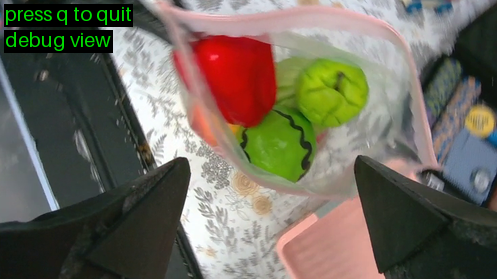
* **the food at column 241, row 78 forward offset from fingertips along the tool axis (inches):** 3
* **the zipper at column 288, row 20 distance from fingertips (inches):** 3
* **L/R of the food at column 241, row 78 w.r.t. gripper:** left
